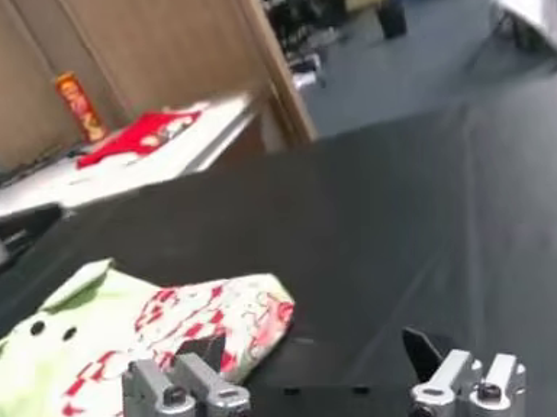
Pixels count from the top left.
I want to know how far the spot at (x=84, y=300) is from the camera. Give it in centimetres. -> Roughly 42.2 centimetres
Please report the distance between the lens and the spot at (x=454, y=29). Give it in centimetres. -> Roughly 413.6 centimetres
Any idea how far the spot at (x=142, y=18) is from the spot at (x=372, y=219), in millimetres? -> Roughly 1299 millimetres
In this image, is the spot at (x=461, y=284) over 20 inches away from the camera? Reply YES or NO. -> NO
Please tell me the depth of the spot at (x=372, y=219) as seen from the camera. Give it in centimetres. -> Roughly 41.2 centimetres
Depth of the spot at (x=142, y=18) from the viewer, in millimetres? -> Roughly 1467 millimetres
